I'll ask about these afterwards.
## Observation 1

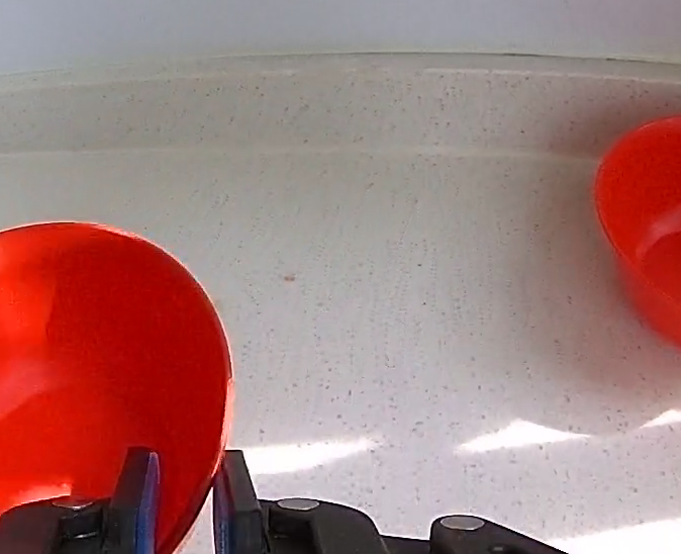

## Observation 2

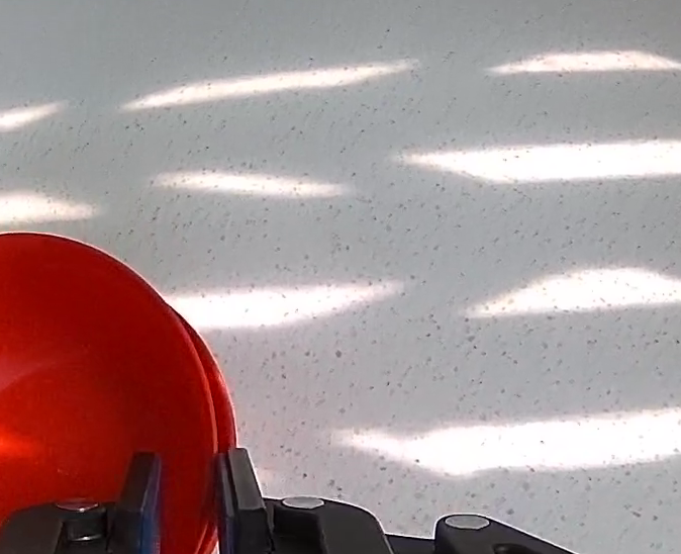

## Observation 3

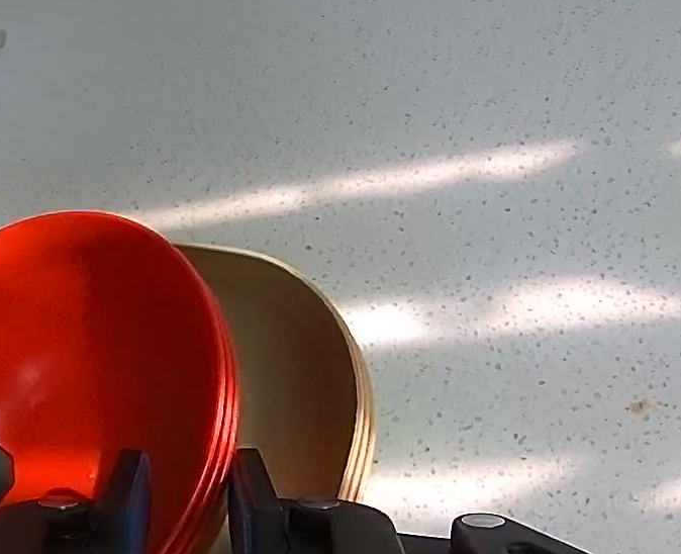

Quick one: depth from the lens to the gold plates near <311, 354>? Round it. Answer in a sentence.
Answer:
In camera coordinates, the gold plates near <311, 354> have a depth of 18 centimeters.
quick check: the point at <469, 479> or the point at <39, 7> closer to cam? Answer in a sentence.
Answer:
Looking at the point at <469, 479> and the point at <39, 7>, the camera sits closer to the point at <469, 479>.
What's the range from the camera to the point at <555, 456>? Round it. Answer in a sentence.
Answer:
Seen from the camera, the point at <555, 456> lies at a depth of 20 centimeters.
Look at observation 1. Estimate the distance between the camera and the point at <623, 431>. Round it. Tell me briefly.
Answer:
The scene depth at the point at <623, 431> is 26 centimeters.
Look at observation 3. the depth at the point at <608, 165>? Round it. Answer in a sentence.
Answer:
The camera sees the point at <608, 165> at a depth of 23 centimeters.
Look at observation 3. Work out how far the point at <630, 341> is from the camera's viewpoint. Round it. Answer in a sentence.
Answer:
The estimated depth of the point at <630, 341> from the camera is 20 centimeters.
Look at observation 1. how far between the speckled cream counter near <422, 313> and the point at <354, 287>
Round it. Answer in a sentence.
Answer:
The point at <354, 287> lies at a distance from the speckled cream counter near <422, 313> of about 3 centimeters.
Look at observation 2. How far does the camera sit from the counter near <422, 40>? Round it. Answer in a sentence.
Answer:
The estimated depth of the counter near <422, 40> from the camera is 32 centimeters.
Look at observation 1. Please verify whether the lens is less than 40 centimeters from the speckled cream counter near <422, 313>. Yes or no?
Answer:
Yes.
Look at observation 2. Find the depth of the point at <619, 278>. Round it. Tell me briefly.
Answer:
The point at <619, 278> is at a depth of 25 centimeters.
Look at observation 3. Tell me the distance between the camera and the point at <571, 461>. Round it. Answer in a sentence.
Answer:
The picture puts the point at <571, 461> at a depth of 19 centimeters.
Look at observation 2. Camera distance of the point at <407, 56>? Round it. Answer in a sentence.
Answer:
The point at <407, 56> appears at a camera distance of 31 centimeters.
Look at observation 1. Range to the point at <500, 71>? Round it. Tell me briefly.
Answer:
The point at <500, 71> sits 34 centimeters from the camera.
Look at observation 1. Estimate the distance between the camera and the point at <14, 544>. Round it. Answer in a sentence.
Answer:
Along the camera's viewing axis, the point at <14, 544> is 8 centimeters out.
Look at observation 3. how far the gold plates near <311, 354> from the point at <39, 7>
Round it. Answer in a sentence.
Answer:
The real-world distance between the gold plates near <311, 354> and the point at <39, 7> is approximately 32 centimeters.
